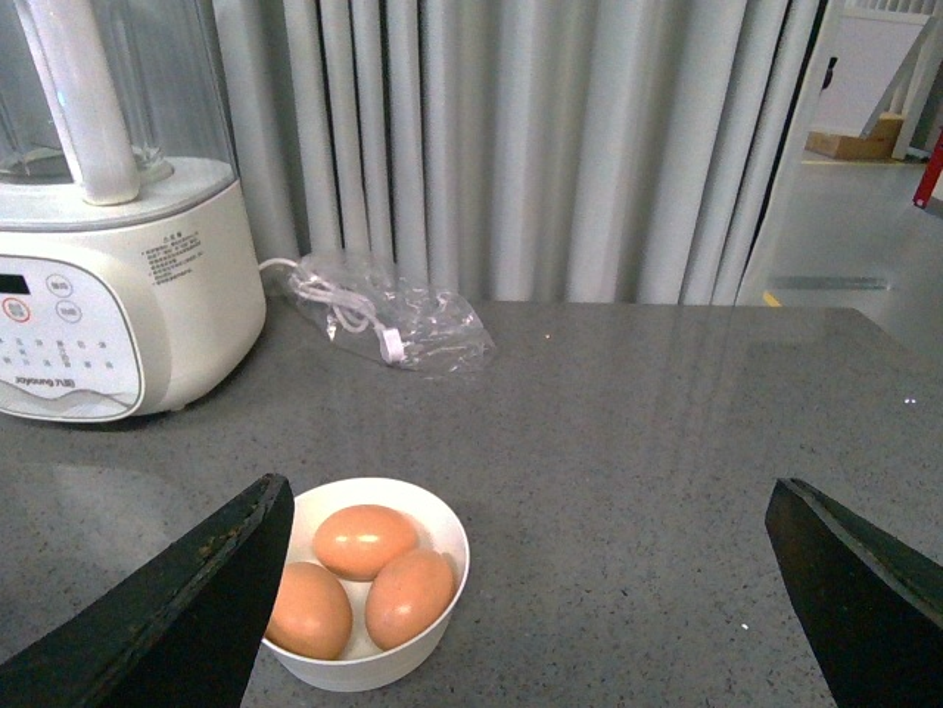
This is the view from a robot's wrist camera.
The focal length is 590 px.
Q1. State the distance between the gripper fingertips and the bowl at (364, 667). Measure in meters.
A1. My estimate: 0.212 m.

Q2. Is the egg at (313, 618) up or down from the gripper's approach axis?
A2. The gripper should go down.

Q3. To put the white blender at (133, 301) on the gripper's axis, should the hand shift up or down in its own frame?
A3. It's down in the gripper's frame.

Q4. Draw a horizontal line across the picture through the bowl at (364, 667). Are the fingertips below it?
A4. No.

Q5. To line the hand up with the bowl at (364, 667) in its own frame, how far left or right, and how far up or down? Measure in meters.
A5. Move 0.058 m left and 0.186 m down.

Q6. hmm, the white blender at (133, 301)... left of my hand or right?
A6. My answer: left.

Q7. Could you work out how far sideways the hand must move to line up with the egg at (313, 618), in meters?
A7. I'd say 0.085 m left.

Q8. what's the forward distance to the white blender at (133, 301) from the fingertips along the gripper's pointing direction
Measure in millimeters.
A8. Around 293 mm forward.

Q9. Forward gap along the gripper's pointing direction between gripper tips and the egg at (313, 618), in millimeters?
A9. That'd be 106 mm.

